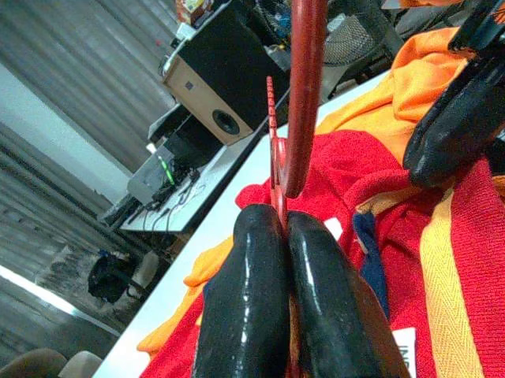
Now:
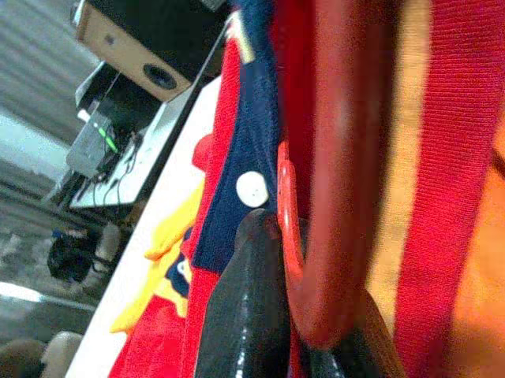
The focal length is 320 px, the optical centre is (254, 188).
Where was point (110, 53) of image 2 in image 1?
[186, 97]
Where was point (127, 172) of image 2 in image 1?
[179, 203]
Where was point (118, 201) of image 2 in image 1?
[167, 228]
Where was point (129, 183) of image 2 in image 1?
[179, 214]
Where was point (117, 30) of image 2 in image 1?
[197, 79]
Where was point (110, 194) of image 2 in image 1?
[160, 221]
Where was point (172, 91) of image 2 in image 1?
[234, 136]
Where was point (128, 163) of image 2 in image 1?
[182, 195]
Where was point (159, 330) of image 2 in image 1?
[187, 350]
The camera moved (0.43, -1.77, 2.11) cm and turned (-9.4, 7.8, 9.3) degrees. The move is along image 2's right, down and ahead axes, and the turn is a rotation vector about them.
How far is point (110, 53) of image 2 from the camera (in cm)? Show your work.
In image 1: (186, 97)
Lens distortion: small
With the camera's turn undone = (186, 97) rotated by (9.4, -7.8, -9.3) degrees = (113, 49)
Shift in y = 49 − 53 = -4 px, too small to triangulate
Depth by eye ≈ 101.1 cm
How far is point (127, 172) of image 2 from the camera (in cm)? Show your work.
In image 1: (179, 203)
Lens distortion: small
With the camera's turn undone = (179, 203) rotated by (9.4, -7.8, -9.3) degrees = (130, 166)
Shift in y = 166 − 172 = -6 px, too small to triangulate
Depth by eye ≈ 102.2 cm
